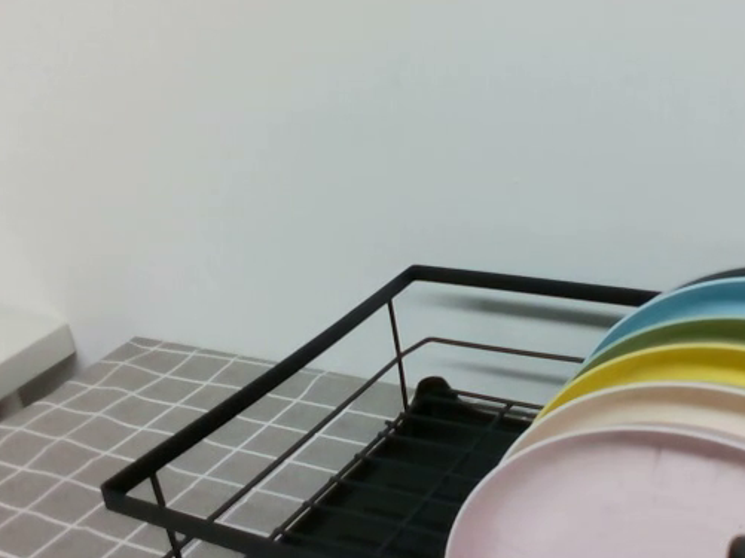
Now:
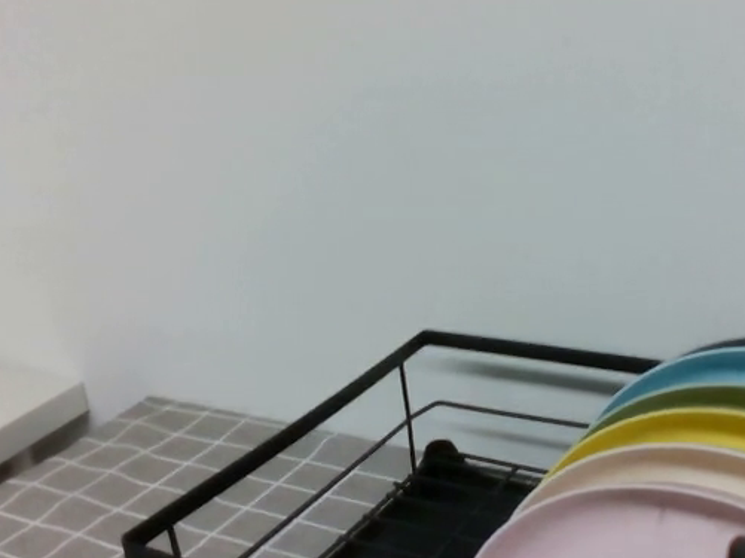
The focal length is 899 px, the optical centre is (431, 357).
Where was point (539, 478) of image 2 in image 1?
[532, 415]
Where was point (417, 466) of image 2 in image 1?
[409, 404]
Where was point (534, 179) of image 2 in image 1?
[525, 102]
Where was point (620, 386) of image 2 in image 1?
[617, 319]
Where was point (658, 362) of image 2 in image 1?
[655, 294]
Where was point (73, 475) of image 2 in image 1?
[59, 419]
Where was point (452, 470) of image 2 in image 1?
[445, 408]
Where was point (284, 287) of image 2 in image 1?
[269, 222]
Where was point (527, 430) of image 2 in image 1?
[521, 366]
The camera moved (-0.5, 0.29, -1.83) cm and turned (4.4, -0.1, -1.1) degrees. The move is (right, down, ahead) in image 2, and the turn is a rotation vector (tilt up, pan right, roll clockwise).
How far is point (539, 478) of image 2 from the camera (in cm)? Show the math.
Same point in image 1: (532, 415)
Lens distortion: small
Without the rotation = (532, 415) rotated by (-4.4, 0.1, 1.1) degrees = (533, 487)
Shift in y = 487 - 478 = 9 px, too small to triangulate
Depth ≈ 66.2 cm
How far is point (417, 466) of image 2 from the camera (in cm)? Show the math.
Same point in image 1: (409, 404)
Lens distortion: small
Without the rotation = (409, 404) rotated by (-4.4, 0.1, 1.1) degrees = (409, 473)
Shift in x = 409 - 417 = -8 px, too small to triangulate
Depth ≈ 69.7 cm
